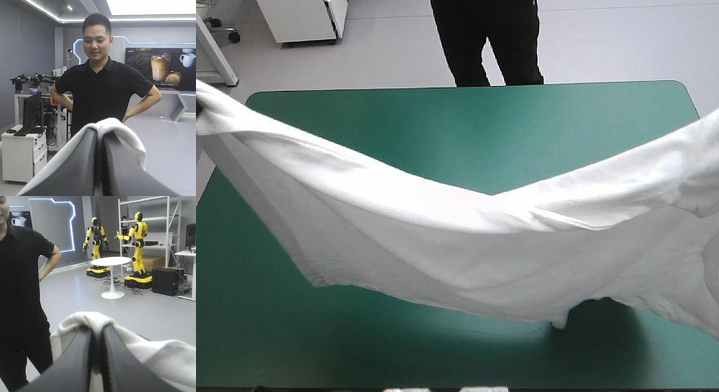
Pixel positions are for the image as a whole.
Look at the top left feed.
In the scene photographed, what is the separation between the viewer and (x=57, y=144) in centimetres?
326.9

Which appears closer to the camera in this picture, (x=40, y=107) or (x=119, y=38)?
(x=40, y=107)

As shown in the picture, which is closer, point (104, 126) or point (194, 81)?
point (104, 126)

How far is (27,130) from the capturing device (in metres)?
2.337

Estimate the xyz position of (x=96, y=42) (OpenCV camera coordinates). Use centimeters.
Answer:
(-0.6, -30.8, 110.8)

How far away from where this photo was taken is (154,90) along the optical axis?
1327mm

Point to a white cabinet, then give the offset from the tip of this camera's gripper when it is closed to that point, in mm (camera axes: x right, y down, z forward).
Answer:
(20, 157), offset (-905, 662, 2271)

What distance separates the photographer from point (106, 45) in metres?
1.139

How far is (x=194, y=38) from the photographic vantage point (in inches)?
194.19

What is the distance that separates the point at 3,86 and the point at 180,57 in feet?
13.363

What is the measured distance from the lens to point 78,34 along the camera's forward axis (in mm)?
5696

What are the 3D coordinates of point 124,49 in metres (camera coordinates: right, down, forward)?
(0.683, -1.255, 5.180)

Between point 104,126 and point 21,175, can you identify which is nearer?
point 104,126

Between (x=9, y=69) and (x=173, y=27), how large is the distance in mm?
3920

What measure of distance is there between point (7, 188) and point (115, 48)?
12.893 feet

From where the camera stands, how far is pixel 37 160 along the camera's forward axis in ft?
8.274

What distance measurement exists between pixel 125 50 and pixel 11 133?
3.660 m

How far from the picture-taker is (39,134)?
2425 mm
